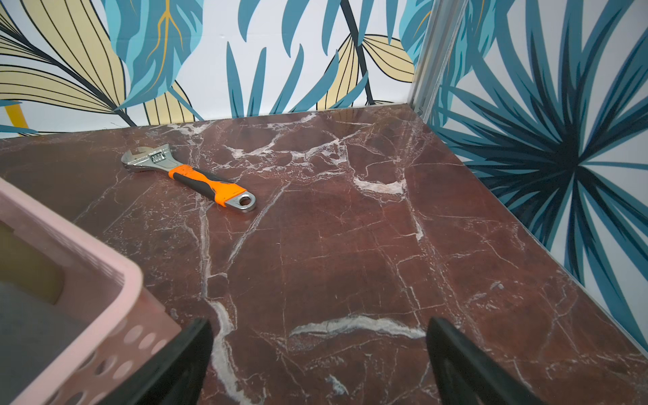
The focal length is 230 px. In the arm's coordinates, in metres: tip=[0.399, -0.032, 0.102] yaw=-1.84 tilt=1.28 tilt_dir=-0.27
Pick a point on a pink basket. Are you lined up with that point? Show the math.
Pink basket: at (95, 304)
Where the gripper would land if lowered vertically: (317, 379)
Error right in the picture ≈ -0.177 m
Error up in the picture ≈ 0.041 m
Picture right, in the arm's axes = (cos(yaw), sin(yaw)) = (cos(-1.84), sin(-1.84)) = (-0.266, -0.964)
Picture up, in the arm's axes = (-sin(yaw), cos(yaw)) = (0.964, -0.266)
Move = error right * picture right + error up * picture up = -0.177 * (-0.266, -0.964) + 0.041 * (0.964, -0.266) = (0.087, 0.160) m
Goal = tip + move = (0.399, -0.032) + (0.087, 0.160) = (0.486, 0.128) m
Length of the move = sqrt(0.087^2 + 0.160^2) = 0.182 m
Lined up (within 0.02 m)? 0.182 >= 0.02, so no
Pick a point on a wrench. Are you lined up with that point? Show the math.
Wrench: at (217, 189)
Where the gripper would land if lowered vertically: (317, 379)
Error right in the picture ≈ -0.113 m
Error up in the picture ≈ 0.155 m
Picture right, in the arm's axes = (cos(yaw), sin(yaw)) = (cos(-1.84), sin(-1.84)) = (-0.266, -0.964)
Picture up, in the arm's axes = (-sin(yaw), cos(yaw)) = (0.964, -0.266)
Move = error right * picture right + error up * picture up = -0.113 * (-0.266, -0.964) + 0.155 * (0.964, -0.266) = (0.179, 0.068) m
Goal = tip + move = (0.399, -0.032) + (0.179, 0.068) = (0.578, 0.036) m
Length of the move = sqrt(0.179^2 + 0.068^2) = 0.191 m
Lined up (within 0.02 m)? 0.191 >= 0.02, so no
